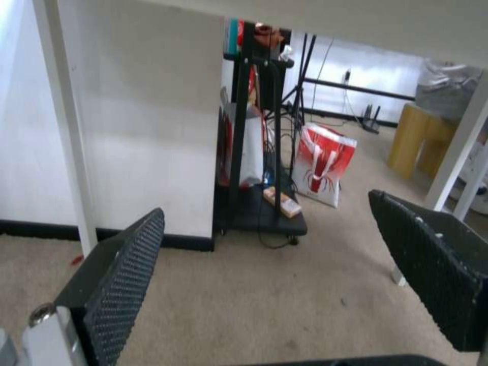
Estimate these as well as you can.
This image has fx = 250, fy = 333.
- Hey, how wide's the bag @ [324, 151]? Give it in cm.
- 26.3 cm.
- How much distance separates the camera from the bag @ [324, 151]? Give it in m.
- 1.350 m.
